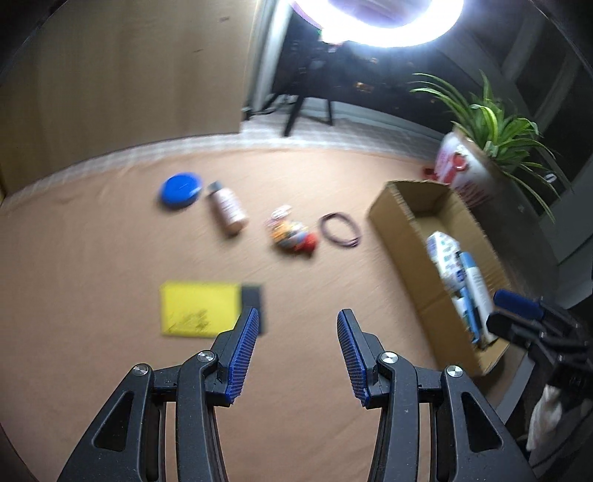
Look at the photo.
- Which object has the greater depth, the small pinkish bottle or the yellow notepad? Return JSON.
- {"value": "small pinkish bottle"}
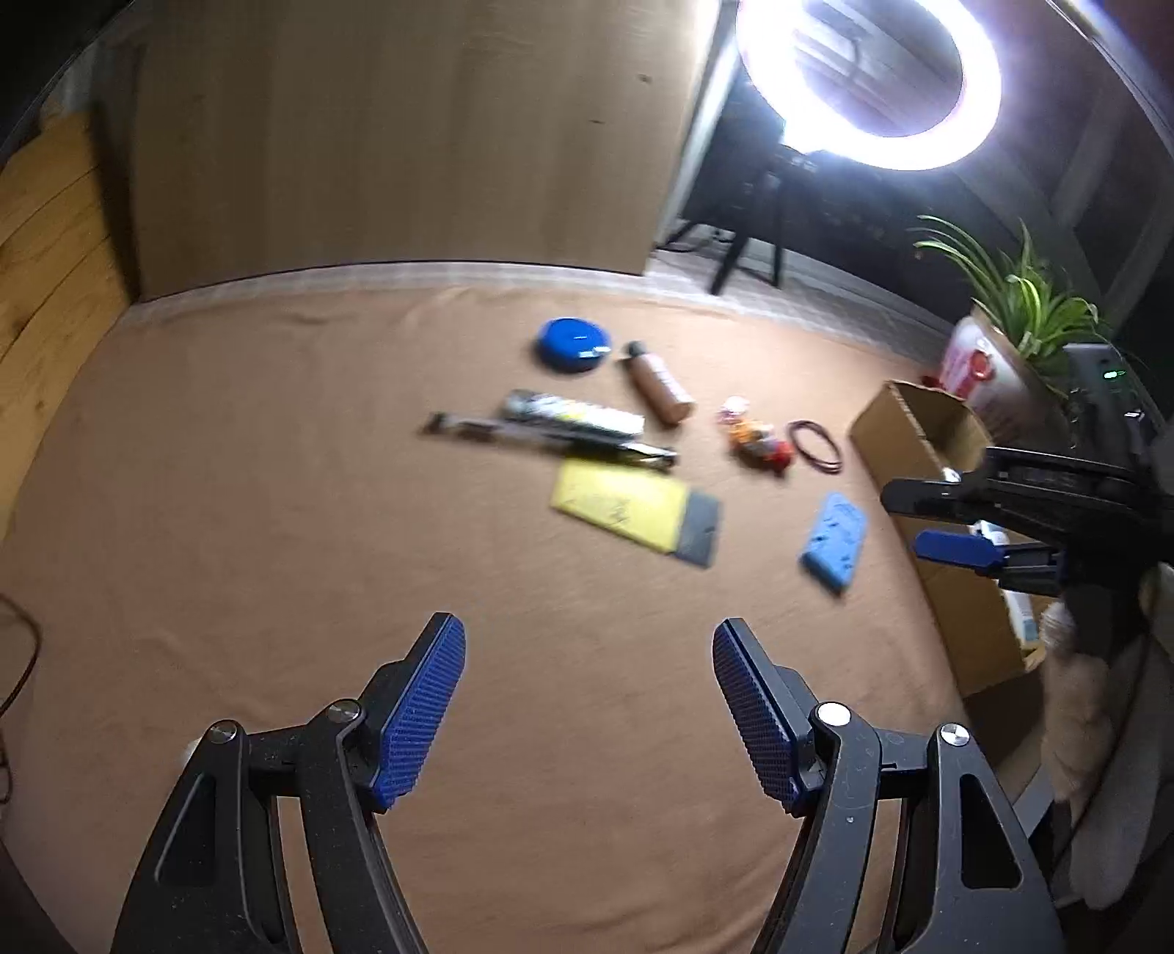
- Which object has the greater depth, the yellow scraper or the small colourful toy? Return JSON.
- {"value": "small colourful toy"}
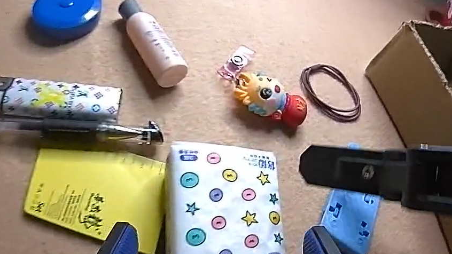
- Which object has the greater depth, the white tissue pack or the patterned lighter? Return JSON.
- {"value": "patterned lighter"}
